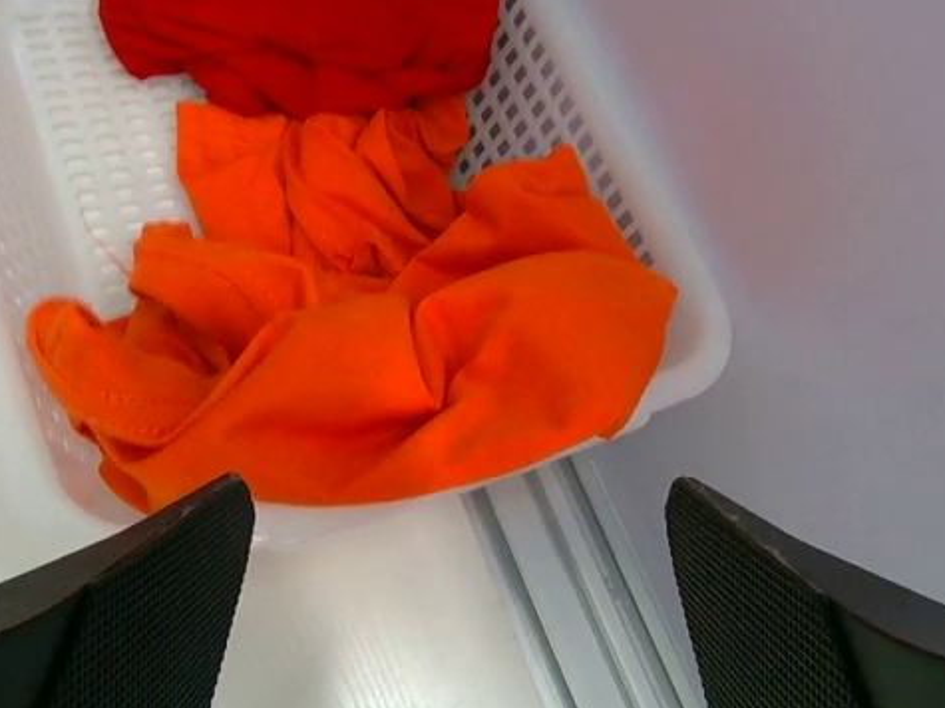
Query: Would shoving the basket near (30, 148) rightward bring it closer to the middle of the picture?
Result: Yes
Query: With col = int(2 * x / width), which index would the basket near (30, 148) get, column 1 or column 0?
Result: Column 0
